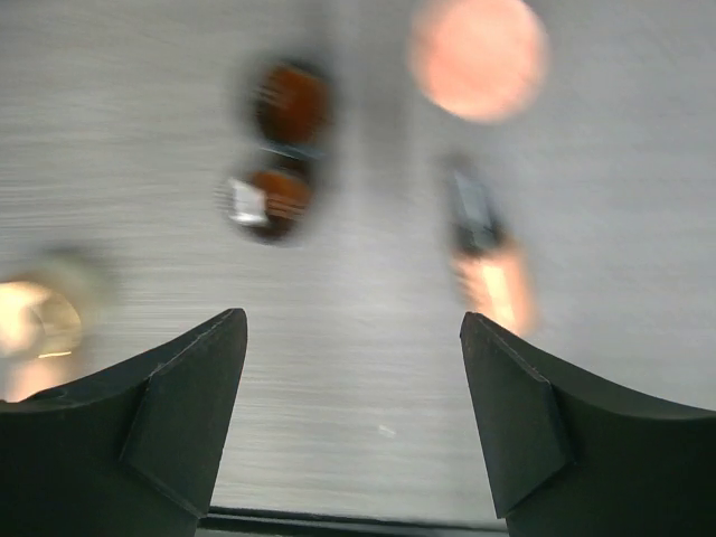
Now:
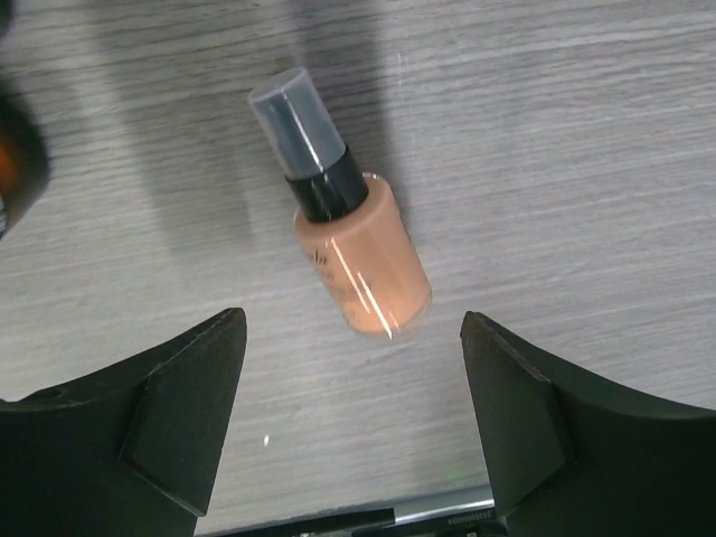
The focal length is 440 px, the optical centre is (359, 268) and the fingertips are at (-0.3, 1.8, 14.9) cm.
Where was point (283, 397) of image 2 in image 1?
[411, 391]
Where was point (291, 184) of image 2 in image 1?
[456, 229]
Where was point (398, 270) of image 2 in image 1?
[513, 298]
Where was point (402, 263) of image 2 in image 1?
[514, 292]
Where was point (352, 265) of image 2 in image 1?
[482, 283]
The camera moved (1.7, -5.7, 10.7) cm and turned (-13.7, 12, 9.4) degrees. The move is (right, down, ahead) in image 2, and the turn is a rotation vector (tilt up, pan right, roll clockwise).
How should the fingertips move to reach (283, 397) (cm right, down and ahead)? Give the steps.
Same point in image 1: (411, 391)
Lens distortion: small
Without the rotation = (411, 391) rotated by (13.7, -12, -9.4) degrees = (328, 280)
Shift in y = 280 - 397 = -117 px
Pixels from centre = 280 - 268 = 12 px
Depth = (focal length × move down - pixels from centre × move ahead) / shift = (440 × (-5.7) - 12 × 10.7) / (-117) = (-2508 - 128.4) / (-117) = -2636.4 / (-117) = 22.5 cm
Right of the camera = (x - centre x) × depth / focal length = (283 - 359) × 22.5 / 440 = -3.9 cm
Down from the camera = (y - centre y) × depth / focal length = (397 - 268) × 22.5 / 440 = 6.6 cm
Offset = (right, down, depth) - fingertips = (-3.9, 6.6, 22.5) - (-0.3, 1.8, 14.9) = (-3.6, 4.8, 7.6) cm
If I closed now, would that point be between the fingertips? no
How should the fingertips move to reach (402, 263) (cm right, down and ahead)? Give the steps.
Same point in image 1: (514, 292)
Lens distortion: small
Without the rotation = (514, 292) rotated by (13.7, -12, -9.4) degrees = (412, 170)
Shift in y = 170 - 263 = -93 px
Pixels from centre = 170 - 268 = -98 px
Depth = (focal length × move down - pixels from centre × move ahead) / shift = (440 × (-5.7) - (-98) × 10.7) / (-93) = (-2508 - (-1048.6)) / (-93) = -1459.4 / (-93) = 15.7 cm
Right of the camera = (x - centre x) × depth / focal length = (402 - 359) × 15.7 / 440 = 1.5 cm
Down from the camera = (y - centre y) × depth / focal length = (263 - 268) × 15.7 / 440 = -0.2 cm
Offset = (right, down, depth) - fingertips = (1.5, -0.2, 15.7) - (-0.3, 1.8, 14.9) = (1.8, -2.0, 0.8) cm
If I closed now, would that point be between the fingertips? no
